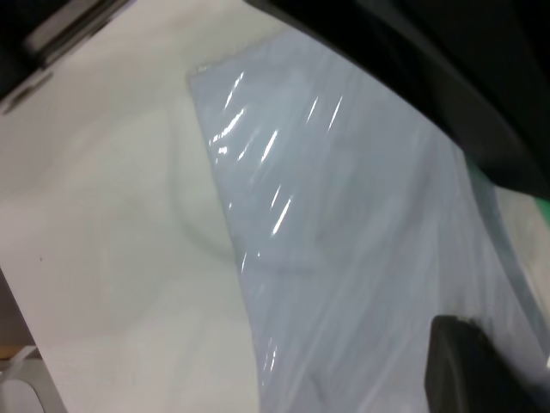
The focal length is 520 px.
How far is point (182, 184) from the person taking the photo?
0.359 m

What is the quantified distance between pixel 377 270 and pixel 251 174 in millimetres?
104

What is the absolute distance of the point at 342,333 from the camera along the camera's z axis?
11.93 inches

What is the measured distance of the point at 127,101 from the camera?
1.277 feet

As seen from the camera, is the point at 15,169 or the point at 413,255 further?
the point at 15,169

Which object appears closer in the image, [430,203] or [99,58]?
[430,203]

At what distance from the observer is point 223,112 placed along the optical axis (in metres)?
0.361

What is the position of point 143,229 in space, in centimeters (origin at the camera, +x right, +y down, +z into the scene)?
(-8.8, 1.3, 36.3)

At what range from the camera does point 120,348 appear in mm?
351

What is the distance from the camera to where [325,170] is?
1.071 feet

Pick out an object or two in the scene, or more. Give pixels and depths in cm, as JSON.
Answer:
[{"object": "bag", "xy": [361, 224], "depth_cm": 31.2}]

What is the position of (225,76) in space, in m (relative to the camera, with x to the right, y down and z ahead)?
(-0.031, -0.094, 0.366)

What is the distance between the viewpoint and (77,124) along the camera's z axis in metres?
0.401

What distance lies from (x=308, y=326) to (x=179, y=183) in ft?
0.434

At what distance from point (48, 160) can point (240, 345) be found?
20.9 centimetres

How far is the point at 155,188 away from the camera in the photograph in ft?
1.201

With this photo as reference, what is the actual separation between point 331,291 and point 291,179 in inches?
2.96
